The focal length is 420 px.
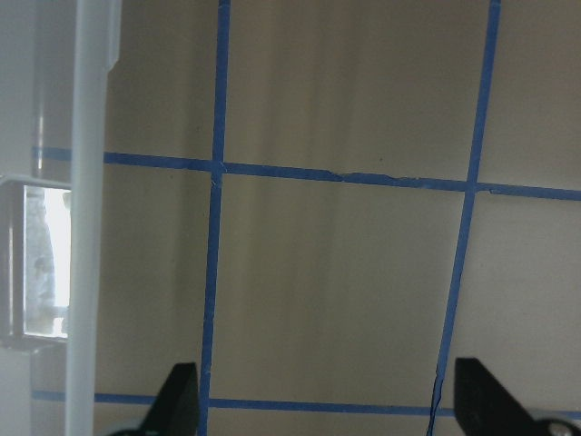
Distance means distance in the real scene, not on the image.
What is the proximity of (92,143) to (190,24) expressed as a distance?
0.215 metres

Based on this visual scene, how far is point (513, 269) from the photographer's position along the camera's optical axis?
41.8cm

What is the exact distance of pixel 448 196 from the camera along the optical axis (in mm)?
400

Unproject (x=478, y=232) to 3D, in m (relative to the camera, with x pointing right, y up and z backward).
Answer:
(0.180, -0.014, -0.408)

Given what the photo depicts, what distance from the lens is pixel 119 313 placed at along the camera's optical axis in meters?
0.408

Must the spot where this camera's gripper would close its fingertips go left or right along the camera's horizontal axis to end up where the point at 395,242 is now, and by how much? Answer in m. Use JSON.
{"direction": "right", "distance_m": 0.087}

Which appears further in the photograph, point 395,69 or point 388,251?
point 388,251

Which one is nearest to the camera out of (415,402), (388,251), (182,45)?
(182,45)

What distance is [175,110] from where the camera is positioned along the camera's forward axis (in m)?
0.373

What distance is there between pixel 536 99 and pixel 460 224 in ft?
0.435

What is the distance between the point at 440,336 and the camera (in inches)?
16.89

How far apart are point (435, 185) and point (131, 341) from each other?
330 mm

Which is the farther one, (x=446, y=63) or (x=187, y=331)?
(x=187, y=331)

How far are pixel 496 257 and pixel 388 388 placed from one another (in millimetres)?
172

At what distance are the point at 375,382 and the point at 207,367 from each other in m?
0.173

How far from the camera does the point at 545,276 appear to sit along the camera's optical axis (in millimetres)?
422

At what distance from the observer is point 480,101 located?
1.259ft

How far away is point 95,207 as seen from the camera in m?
0.196

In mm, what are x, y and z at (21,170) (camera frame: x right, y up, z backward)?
(-242, 43, -376)

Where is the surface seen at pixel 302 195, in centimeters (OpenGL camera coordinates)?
(1.0, 2.1, -39.3)

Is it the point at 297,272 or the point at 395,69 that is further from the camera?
the point at 297,272

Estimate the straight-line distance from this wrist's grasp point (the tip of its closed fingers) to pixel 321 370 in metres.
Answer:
0.288

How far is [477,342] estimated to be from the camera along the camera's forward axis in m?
0.433

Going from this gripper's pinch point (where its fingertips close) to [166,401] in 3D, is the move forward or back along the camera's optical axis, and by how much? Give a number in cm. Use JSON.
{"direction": "back", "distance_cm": 4.1}

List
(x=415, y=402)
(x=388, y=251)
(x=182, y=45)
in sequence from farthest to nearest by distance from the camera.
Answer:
(x=415, y=402) > (x=388, y=251) > (x=182, y=45)

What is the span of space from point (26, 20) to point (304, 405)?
439 mm

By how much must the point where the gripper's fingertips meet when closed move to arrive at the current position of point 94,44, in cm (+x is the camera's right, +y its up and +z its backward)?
(-9.9, 13.5, -2.7)
